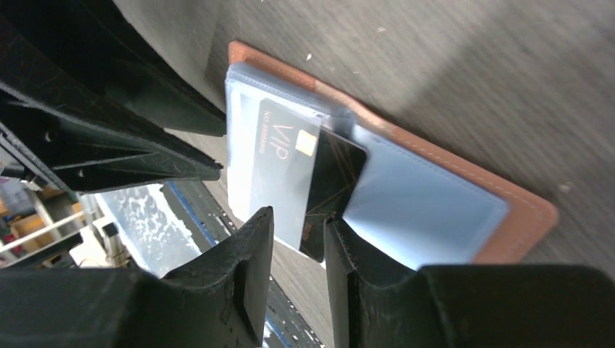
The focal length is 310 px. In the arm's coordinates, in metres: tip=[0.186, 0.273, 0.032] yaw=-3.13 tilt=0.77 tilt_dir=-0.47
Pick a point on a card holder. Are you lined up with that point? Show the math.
Card holder: pixel (526, 224)
Going straight down, the gripper lands at: (310, 206)
Gap right in the image ≈ 0.083 m
Gap up in the image ≈ 0.026 m (as if seen from straight overhead; perspective puts the point's pixel below the landing spot)
Image right, in the arm's axes = (cos(yaw), sin(yaw)) = (cos(-3.13), sin(-3.13)) = (-1.000, -0.012)
Image up, in the arm's axes = (-sin(yaw), cos(yaw)) = (0.012, -1.000)
Move = gap right × image right + gap up × image up = 0.083 × (-1.000, -0.012) + 0.026 × (0.012, -1.000) = (-0.083, -0.027) m
Goal = tip + move = (0.186, 0.273) + (-0.083, -0.027) = (0.103, 0.246) m
Distance to move = √((-0.083)² + (-0.027)²) = 0.087 m
Lined up (within 0.02 m)? 0.087 ≥ 0.02, so no
